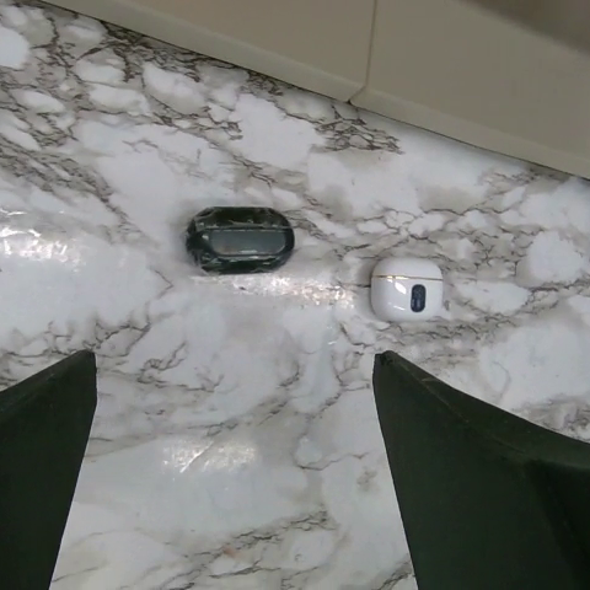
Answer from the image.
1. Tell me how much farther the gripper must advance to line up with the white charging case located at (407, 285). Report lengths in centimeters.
about 13.2 centimeters
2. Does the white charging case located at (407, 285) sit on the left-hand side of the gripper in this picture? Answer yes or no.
no
